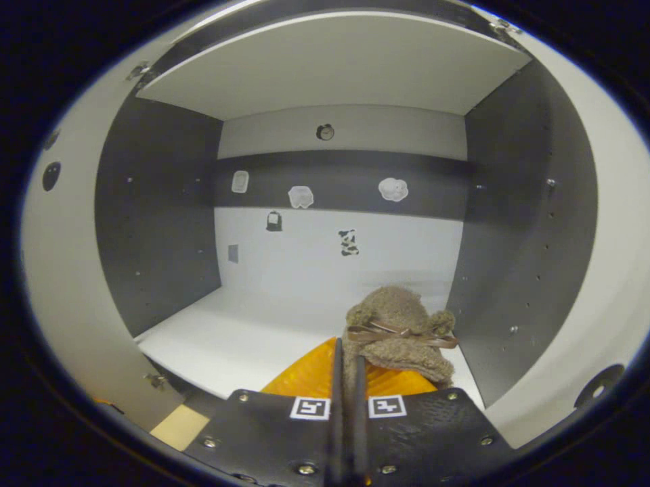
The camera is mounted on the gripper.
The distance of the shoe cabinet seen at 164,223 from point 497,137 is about 521 mm.
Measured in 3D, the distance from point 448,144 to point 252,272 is 473 mm.
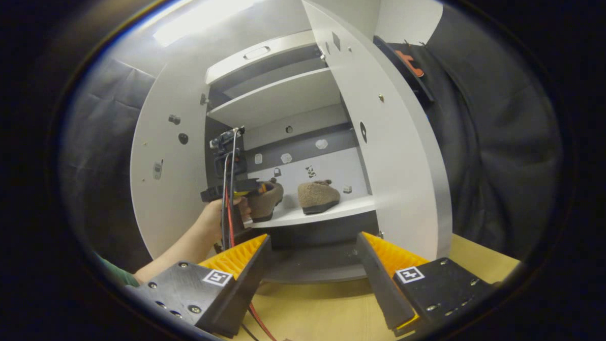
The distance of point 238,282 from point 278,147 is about 668 mm.
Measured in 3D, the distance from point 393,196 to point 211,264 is 214 mm.
